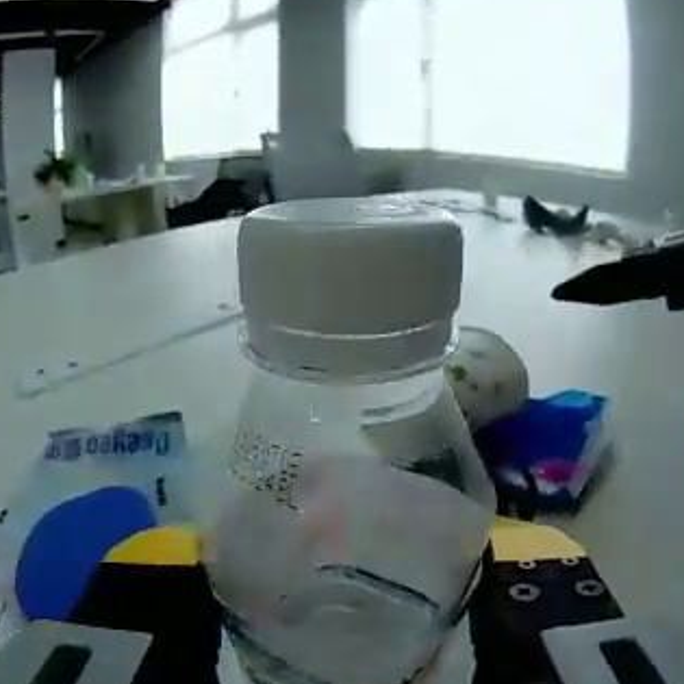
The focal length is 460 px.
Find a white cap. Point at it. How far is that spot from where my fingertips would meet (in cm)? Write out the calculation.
Where the fingertips would meet: at (321, 506), depth ≈ 12.4 cm
White cap: at (346, 279), depth ≈ 5.9 cm
Ahead = object depth − fingertip depth = 5.9 − 12.4 = -6.5 cm
Right of the fingertips ≈ 0.5 cm
Down from the fingertips ≈ -5.7 cm
Distance = √(ahead² + right² + down²) = √((-6.5)² + 0.5² + (-5.7)²) = 8.7 cm
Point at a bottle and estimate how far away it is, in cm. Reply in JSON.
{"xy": [346, 533], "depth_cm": 6.2}
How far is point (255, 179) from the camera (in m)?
2.87
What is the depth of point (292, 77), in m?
3.00
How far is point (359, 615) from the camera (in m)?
0.06
